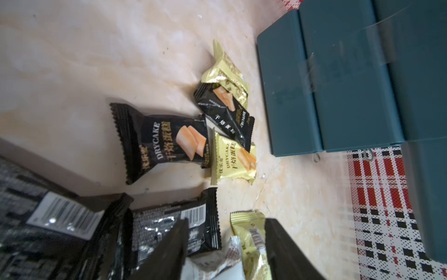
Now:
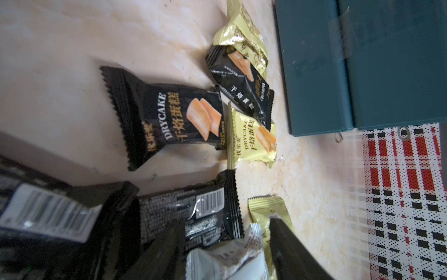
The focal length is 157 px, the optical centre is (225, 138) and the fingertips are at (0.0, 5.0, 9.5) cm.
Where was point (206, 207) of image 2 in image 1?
[189, 220]
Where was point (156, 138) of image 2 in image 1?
[150, 158]
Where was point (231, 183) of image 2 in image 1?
[212, 199]
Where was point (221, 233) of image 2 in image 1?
[201, 245]
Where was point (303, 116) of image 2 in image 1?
[282, 138]
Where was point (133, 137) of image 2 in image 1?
[132, 157]
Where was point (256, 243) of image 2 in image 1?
[235, 254]
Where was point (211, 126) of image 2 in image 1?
[196, 148]
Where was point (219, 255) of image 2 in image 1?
[200, 263]
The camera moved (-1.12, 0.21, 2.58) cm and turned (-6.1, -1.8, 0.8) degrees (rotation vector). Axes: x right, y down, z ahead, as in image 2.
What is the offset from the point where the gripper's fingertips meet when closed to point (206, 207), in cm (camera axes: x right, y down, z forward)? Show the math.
In image 1: (189, 220)
Lens distortion: small
Corrected for the turn = (189, 220) rotated by (6.1, 1.8, -0.8) degrees = (197, 200)
Disparity in x = 197 − 206 = -9 px, too small to triangulate
Depth by eye ≈ 11.3 cm
Right of the camera ≈ -1.4 cm
Down from the camera ≈ 4.6 cm
Offset = (right, down, depth) − fingertips = (-1.4, 4.6, 11.3) − (0.0, 5.0, 9.5) = (-1.4, -0.4, 1.8) cm
If I closed now, would that point be between the fingertips? no
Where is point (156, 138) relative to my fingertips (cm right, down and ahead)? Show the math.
In image 1: (150, 158)
Lens distortion: small
Corrected for the turn = (150, 158) rotated by (6.1, 1.8, -0.8) degrees = (157, 142)
Disparity in y = 142 − 138 = 4 px, too small to triangulate
Depth by eye ≈ 9.2 cm
Right of the camera = (x − centre x) × depth / focal length = (156 − 225) × 9.2 / 157 = -4.0 cm
Down from the camera = (y − centre y) × depth / focal length = (138 − 138) × 9.2 / 157 = 0.0 cm
Offset = (right, down, depth) − fingertips = (-4.0, 0.0, 9.2) − (0.0, 5.0, 9.5) = (-4.0, -5.0, -0.3) cm
If I closed now, would that point be between the fingertips? no
